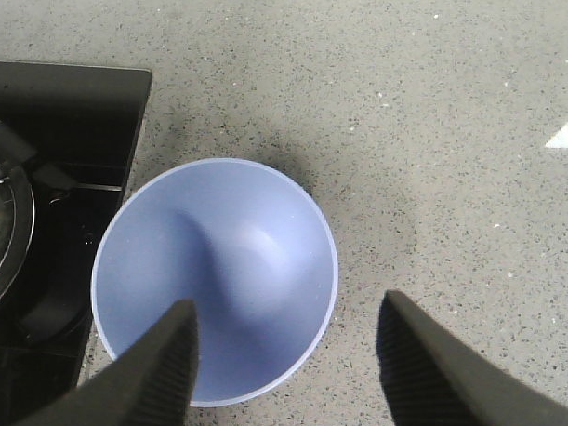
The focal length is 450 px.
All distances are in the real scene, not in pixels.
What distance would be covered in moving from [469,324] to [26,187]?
0.353m

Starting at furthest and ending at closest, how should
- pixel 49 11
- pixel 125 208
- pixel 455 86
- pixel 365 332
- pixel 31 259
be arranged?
1. pixel 49 11
2. pixel 455 86
3. pixel 31 259
4. pixel 365 332
5. pixel 125 208

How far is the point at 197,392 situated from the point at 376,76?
29.0 cm

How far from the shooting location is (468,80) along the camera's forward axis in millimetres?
389

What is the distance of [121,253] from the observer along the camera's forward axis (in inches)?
11.57

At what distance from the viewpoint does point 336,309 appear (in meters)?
0.333

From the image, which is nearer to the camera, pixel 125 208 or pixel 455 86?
pixel 125 208

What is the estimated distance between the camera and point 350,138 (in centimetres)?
37.8

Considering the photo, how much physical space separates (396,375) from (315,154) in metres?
0.285

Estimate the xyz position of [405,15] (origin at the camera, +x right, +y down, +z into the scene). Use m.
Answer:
(0.112, -0.181, 0.416)

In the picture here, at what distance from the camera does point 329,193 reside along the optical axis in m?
0.363

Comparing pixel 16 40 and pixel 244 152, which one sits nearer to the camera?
pixel 244 152

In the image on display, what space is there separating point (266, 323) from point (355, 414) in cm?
8.4

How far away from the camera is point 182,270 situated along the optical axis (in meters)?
0.337

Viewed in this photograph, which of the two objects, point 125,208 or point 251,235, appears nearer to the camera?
point 125,208

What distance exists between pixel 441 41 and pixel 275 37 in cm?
14.9

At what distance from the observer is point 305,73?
403 mm

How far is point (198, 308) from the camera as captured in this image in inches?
13.00

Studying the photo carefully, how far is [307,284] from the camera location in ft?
1.022

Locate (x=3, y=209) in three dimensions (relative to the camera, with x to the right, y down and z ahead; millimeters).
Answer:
(-220, -3, 362)

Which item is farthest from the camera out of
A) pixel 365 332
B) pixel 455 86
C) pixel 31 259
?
pixel 455 86

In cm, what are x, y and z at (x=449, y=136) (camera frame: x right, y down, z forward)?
(13.6, -6.3, 37.2)

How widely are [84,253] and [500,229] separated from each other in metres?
0.320
